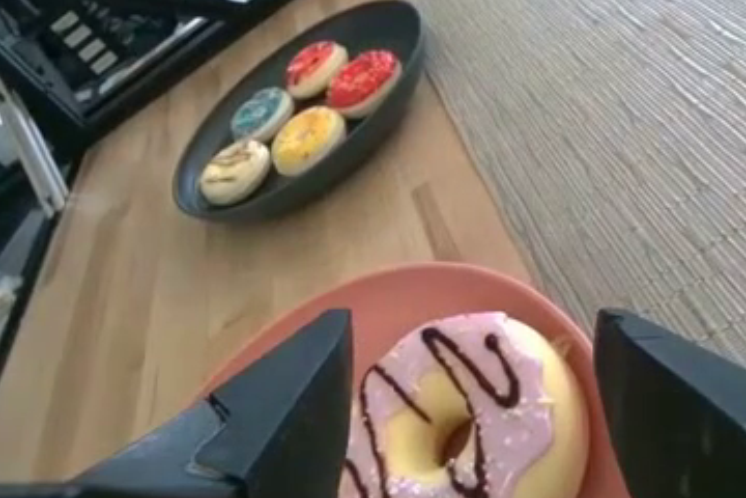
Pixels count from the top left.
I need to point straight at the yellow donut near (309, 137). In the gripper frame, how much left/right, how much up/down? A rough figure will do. The gripper should go 76 millimetres to the left and 29 millimetres down.
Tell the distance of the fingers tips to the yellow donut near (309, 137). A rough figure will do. It's 296 millimetres.
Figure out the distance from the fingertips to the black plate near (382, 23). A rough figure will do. 378 millimetres, roughly.
